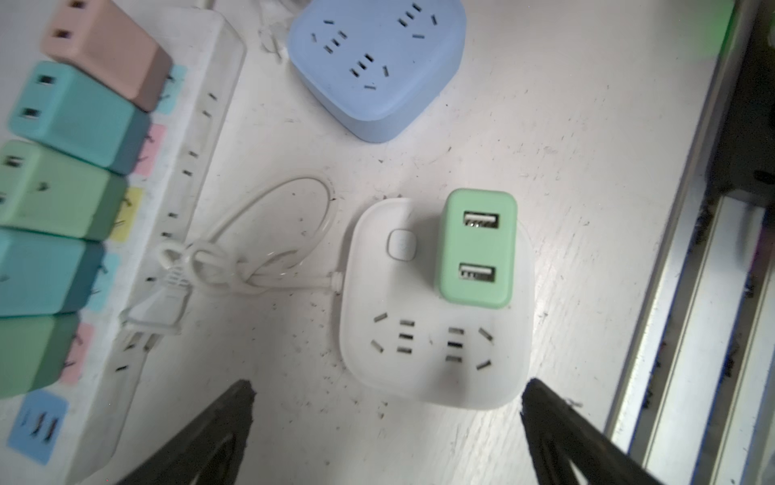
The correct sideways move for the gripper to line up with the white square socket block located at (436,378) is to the right.
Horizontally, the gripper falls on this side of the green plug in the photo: left
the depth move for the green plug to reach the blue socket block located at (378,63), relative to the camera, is farther
